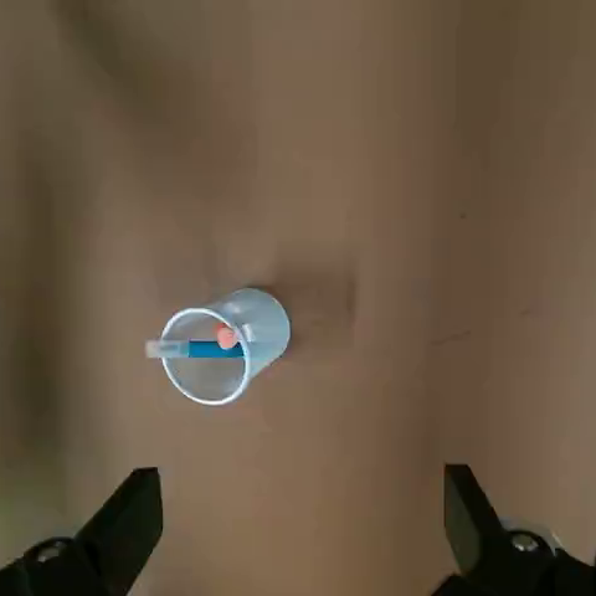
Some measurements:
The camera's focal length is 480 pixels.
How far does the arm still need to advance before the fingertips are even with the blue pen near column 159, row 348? Approximately 27.2 cm
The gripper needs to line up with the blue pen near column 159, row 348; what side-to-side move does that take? Left 14.8 cm
